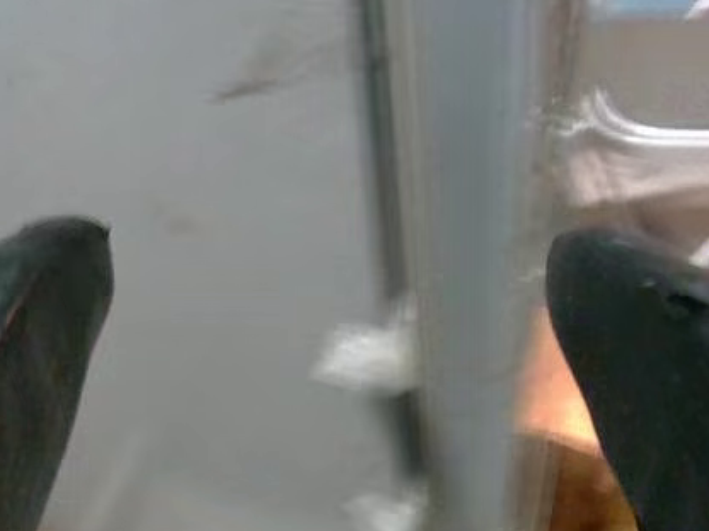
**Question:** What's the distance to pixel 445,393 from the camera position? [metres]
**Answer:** 0.296 metres

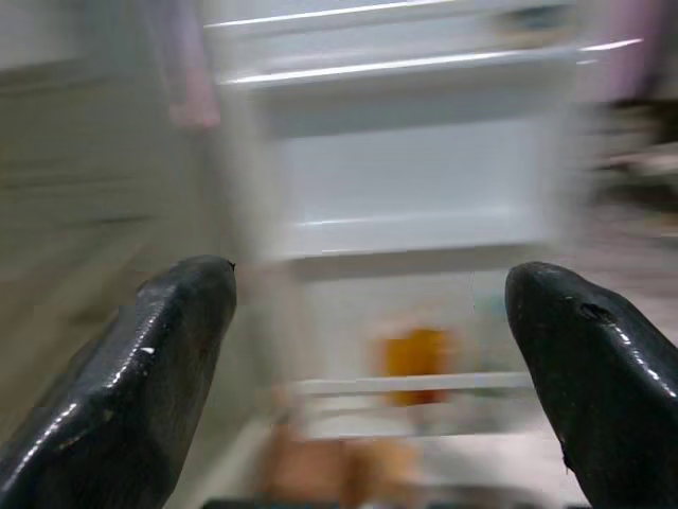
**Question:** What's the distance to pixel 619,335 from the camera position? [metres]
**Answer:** 0.066 metres

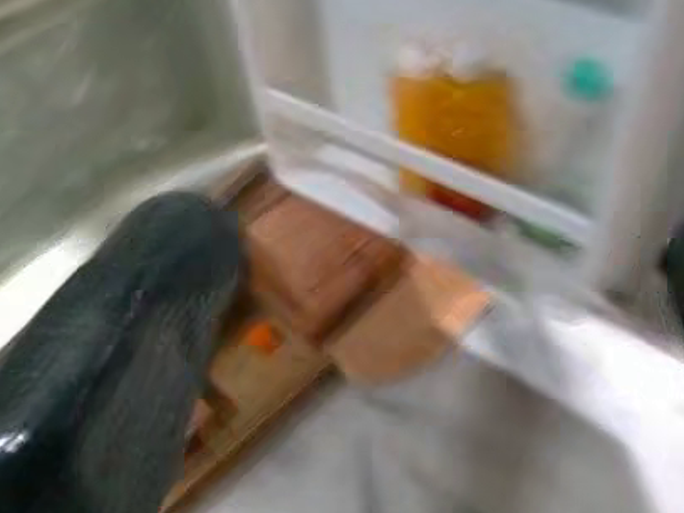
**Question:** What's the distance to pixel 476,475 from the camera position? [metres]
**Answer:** 0.882 metres

